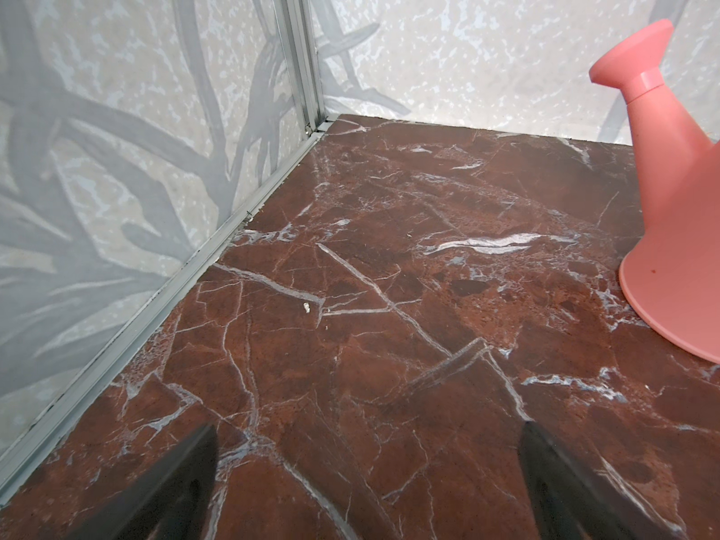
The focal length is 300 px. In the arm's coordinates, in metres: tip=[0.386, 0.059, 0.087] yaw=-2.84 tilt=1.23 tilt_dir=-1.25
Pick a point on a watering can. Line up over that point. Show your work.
Watering can: pixel (708, 234)
Going straight down, the gripper lands at: (376, 491)
Error right in the picture ≈ 0.176 m
Error up in the picture ≈ 0.091 m
Picture right, in the arm's axes = (cos(yaw), sin(yaw)) = (cos(-2.84), sin(-2.84)) = (-0.955, -0.297)
Picture up, in the arm's axes = (-sin(yaw), cos(yaw)) = (0.297, -0.955)
Move = error right × picture right + error up × picture up = 0.176 × (-0.955, -0.297) + 0.091 × (0.297, -0.955) = (-0.141, -0.139) m
Goal = tip + move = (0.386, 0.059) + (-0.141, -0.139) = (0.245, -0.080) m
Distance to move = √((-0.141)² + (-0.139)²) = 0.198 m
Already lined up (within 0.02 m)? 0.198 ≥ 0.02, so no
